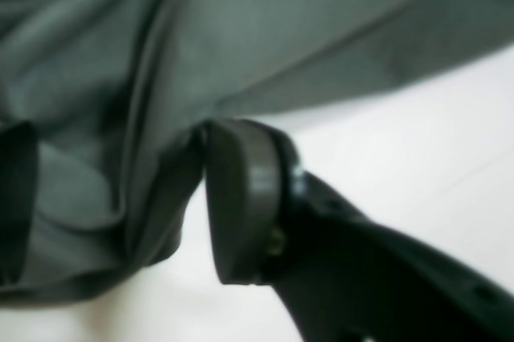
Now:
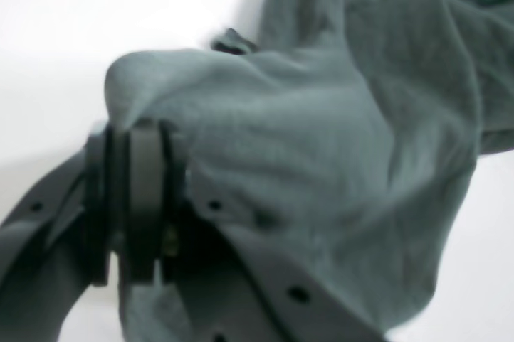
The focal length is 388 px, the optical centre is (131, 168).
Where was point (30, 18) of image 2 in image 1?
out of view
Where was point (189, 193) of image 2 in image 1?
on the gripper
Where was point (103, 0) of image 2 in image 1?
out of view
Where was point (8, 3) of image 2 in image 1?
out of view
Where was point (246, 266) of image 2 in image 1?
on the gripper
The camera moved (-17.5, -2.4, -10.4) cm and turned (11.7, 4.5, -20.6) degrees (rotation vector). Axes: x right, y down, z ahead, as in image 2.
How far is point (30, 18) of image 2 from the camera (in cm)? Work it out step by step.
Match in image 1: out of view, so can't triangulate
Estimated depth ≈ 31.2 cm
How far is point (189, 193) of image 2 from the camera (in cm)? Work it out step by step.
Match in image 1: it moves with the camera, so can't triangulate
Estimated depth ≈ 9.3 cm
